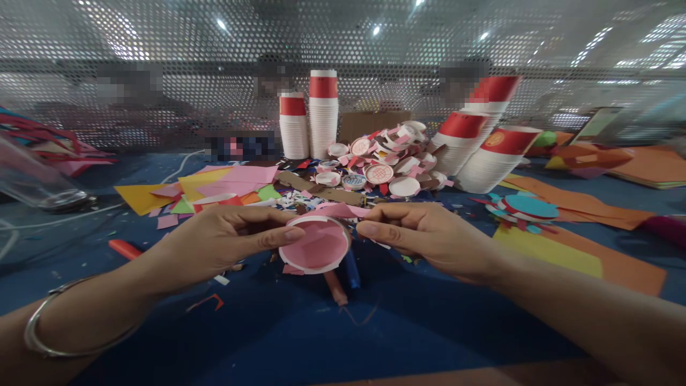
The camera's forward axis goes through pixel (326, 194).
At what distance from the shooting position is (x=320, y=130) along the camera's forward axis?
0.429m

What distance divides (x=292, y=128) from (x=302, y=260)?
399mm

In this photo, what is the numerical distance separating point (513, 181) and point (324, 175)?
1.447 ft

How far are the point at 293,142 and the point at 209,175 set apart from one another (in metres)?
0.223

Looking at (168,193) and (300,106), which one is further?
(300,106)

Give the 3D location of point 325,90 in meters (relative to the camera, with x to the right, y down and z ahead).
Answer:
(-0.002, -0.290, 0.363)

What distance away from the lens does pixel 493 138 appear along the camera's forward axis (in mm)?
297

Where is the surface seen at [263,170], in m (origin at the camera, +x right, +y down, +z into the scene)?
(-0.145, -0.074, 0.395)

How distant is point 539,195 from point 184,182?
28.55 inches

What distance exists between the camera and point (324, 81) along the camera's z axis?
348mm

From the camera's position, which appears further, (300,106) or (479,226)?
(300,106)

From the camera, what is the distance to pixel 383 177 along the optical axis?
33.8 cm

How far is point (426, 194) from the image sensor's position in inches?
13.28

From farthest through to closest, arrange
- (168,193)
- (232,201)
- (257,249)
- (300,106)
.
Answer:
(300,106) → (168,193) → (232,201) → (257,249)

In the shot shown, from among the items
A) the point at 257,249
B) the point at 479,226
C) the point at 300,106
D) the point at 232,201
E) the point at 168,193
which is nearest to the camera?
the point at 257,249

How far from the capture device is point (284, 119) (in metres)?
0.417

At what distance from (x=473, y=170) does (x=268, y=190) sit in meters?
0.400

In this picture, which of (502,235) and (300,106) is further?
(300,106)

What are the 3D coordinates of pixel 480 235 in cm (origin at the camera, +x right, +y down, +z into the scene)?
(12.4, 4.3, 14.0)

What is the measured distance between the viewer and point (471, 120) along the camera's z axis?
0.285m

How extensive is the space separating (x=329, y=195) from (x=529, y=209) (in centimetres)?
31.3

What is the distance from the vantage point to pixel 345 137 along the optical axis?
471mm

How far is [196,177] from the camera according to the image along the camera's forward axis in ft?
1.180
